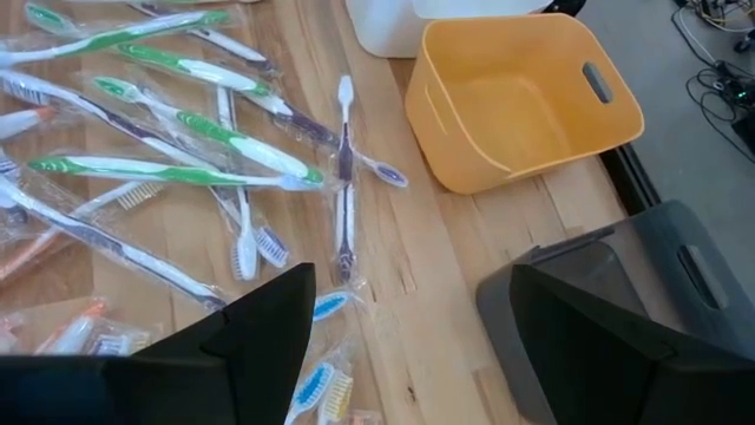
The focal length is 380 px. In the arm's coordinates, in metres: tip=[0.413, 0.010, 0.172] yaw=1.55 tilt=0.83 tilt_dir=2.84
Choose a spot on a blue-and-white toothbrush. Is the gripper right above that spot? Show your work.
Blue-and-white toothbrush: pixel (345, 200)
Going straight down, the gripper lands at: (317, 344)
Gap right in the picture ≈ 0.014 m
Gap up in the picture ≈ 0.110 m
Picture right, in the arm's axes = (cos(yaw), sin(yaw)) = (cos(1.55), sin(1.55)) = (0.021, 1.000)
Picture up, in the arm's axes = (-sin(yaw), cos(yaw)) = (-1.000, 0.021)
Move = gap right × picture right + gap up × picture up = 0.014 × (0.021, 1.000) + 0.110 × (-1.000, 0.021) = (-0.110, 0.016) m
Goal = tip + move = (0.413, 0.010) + (-0.110, 0.016) = (0.303, 0.026) m
Length of the move = √((-0.110)² + 0.016²) = 0.111 m
Lined up (within 0.02 m)? 0.111 ≥ 0.02, so no
